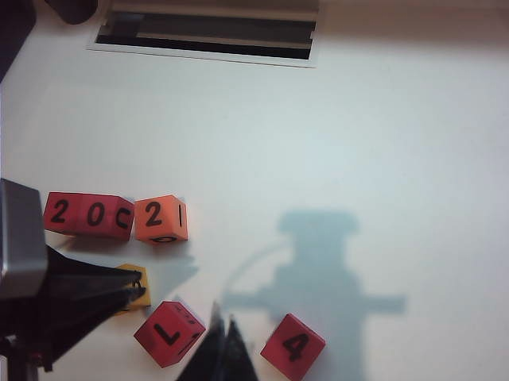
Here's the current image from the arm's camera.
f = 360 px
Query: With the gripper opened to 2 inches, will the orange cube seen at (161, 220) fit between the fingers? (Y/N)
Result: N.
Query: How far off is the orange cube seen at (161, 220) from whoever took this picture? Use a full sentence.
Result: In this image, the depth of the orange cube seen at (161, 220) is roughly 45.4 centimetres.
